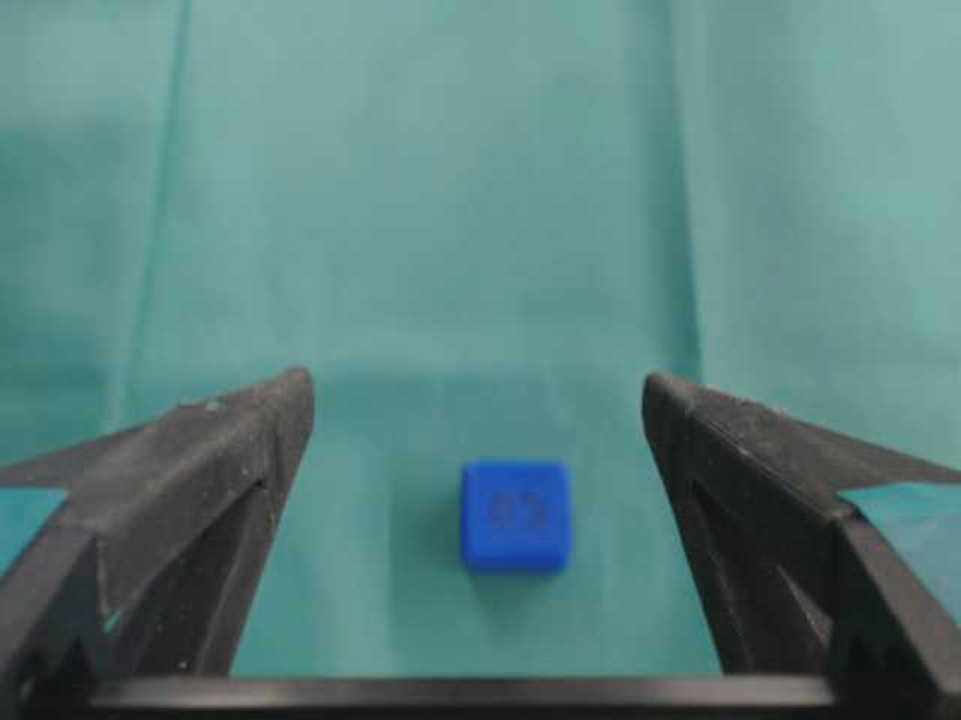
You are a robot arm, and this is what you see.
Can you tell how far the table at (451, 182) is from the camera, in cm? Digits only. 42.6
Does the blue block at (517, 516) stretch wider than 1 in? Yes.
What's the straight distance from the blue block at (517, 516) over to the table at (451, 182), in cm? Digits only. 16.4
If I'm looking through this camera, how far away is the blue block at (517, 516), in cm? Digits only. 33.6
